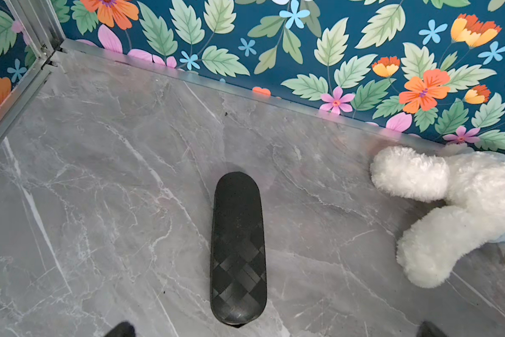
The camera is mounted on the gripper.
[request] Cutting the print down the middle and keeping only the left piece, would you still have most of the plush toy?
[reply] no
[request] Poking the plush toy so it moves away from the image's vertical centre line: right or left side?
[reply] left
